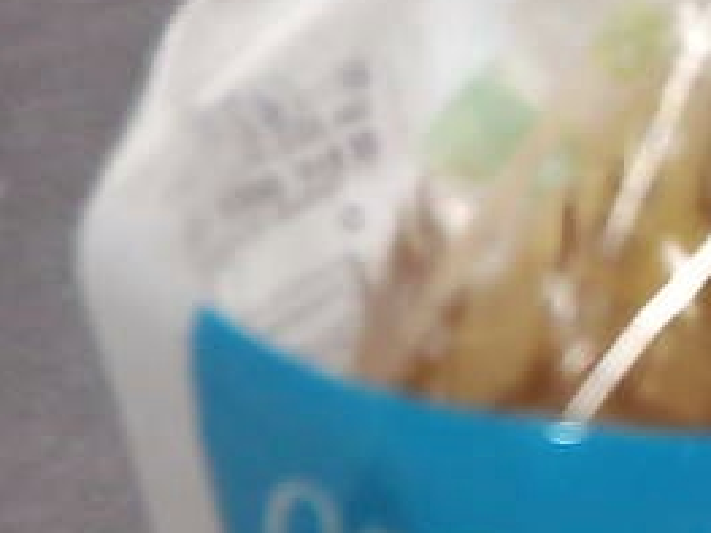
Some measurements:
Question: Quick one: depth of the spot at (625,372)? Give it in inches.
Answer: around 8.0 inches

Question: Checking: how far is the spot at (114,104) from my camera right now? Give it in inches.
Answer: around 20.5 inches

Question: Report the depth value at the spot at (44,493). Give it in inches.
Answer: around 15.9 inches

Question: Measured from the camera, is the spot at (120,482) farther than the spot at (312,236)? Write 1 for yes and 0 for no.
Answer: 1

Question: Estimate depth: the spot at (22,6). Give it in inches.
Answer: around 22.6 inches

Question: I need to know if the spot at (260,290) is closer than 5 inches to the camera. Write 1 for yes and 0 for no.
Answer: 0

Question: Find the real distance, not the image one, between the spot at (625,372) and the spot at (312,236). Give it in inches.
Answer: around 4.9 inches

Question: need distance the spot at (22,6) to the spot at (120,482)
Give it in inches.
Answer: around 10.3 inches

